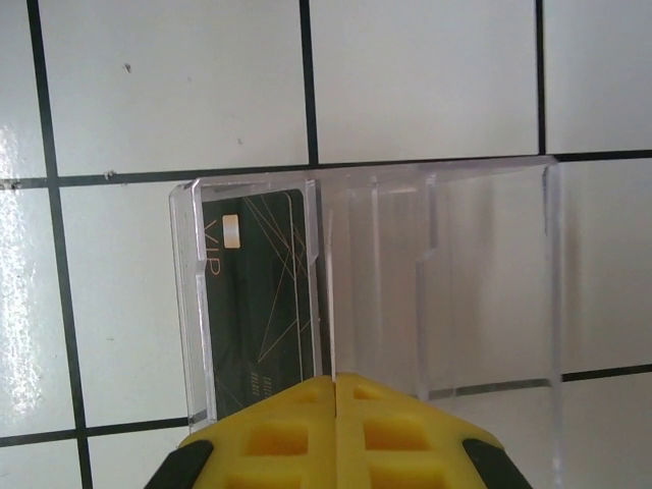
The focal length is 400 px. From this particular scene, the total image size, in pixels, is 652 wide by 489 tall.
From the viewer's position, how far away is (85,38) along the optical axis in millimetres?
150

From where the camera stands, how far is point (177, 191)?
157 mm

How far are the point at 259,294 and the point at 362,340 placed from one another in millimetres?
61

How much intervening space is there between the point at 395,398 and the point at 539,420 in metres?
0.14

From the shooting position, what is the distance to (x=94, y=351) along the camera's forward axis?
158 millimetres

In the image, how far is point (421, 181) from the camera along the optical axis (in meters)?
0.17

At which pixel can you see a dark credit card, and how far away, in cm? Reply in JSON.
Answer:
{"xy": [255, 295], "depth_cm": 12.7}

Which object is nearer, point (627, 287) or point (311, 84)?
point (311, 84)

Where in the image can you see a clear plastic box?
(458, 275)

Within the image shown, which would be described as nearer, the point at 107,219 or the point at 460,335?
the point at 107,219

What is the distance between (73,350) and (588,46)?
24.9 cm

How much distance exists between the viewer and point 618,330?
7.27 inches

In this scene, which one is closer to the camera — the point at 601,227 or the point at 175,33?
the point at 175,33

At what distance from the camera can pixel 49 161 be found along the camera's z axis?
151 mm

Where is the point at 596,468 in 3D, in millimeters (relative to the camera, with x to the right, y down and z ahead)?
(128, 104, 188)

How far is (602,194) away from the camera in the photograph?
17.9 centimetres

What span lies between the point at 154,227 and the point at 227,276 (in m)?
0.05

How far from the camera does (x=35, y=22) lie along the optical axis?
147mm

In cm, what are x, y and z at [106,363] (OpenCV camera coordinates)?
(-8.7, 4.6, 15.9)
